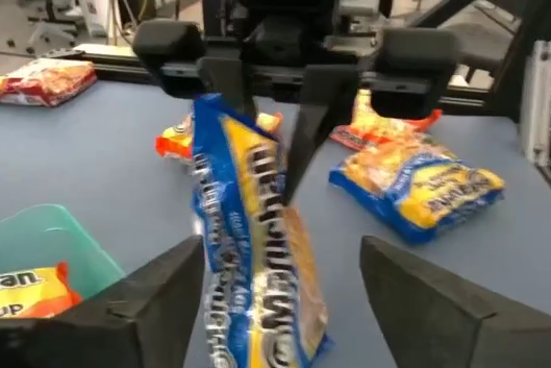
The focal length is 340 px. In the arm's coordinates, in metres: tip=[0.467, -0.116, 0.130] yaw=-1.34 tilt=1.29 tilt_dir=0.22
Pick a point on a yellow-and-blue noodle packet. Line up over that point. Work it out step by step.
Yellow-and-blue noodle packet: at (408, 180)
Where the gripper would land: (276, 298)
Gap right in the picture: about 0.134 m
Gap up in the picture: about 0.173 m
Picture right, in the arm's axes = (cos(yaw), sin(yaw)) = (cos(-1.34), sin(-1.34)) = (0.229, -0.973)
Picture up, in the arm's axes = (-sin(yaw), cos(yaw)) = (0.973, 0.229)
Move = gap right * picture right + gap up * picture up = 0.134 * (0.229, -0.973) + 0.173 * (0.973, 0.229) = (0.199, -0.091) m
New position = tip + move = (0.467, -0.116) + (0.199, -0.091) = (0.666, -0.207) m
Distance to move = sqrt(0.199^2 + (-0.091)^2) = 0.219 m
Lined up before the move (within 0.02 m)? 0.219 >= 0.02, so no
